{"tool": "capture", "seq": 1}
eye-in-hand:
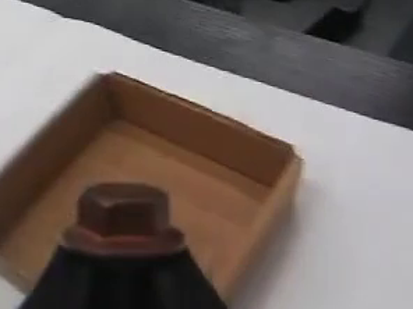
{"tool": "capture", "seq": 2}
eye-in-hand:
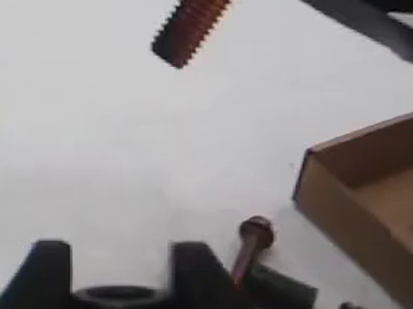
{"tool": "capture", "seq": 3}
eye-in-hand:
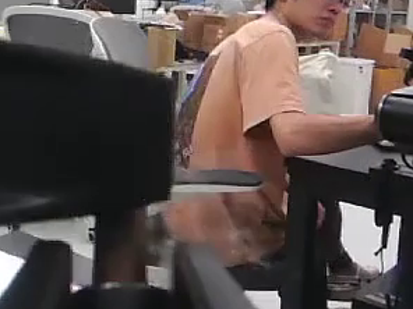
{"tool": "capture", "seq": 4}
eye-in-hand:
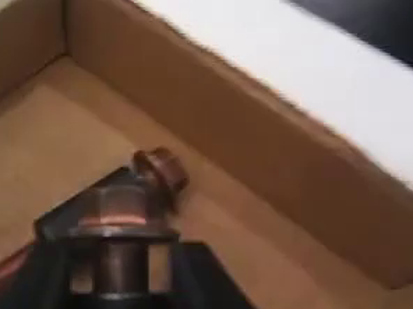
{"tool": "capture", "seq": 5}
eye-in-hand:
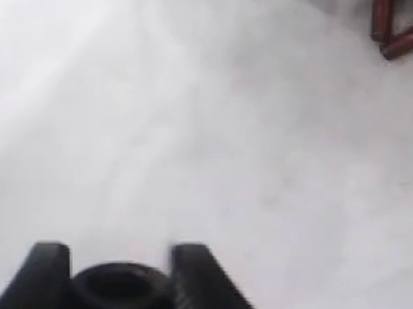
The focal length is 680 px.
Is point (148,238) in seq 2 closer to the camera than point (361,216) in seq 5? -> No.
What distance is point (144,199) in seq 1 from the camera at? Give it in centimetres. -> 10.9
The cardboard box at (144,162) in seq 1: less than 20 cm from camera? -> No.
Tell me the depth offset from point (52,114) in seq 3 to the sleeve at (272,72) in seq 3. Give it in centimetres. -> 138.2
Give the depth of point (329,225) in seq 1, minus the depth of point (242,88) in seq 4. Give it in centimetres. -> 22.5
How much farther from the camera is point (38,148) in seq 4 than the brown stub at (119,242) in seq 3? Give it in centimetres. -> 10.8
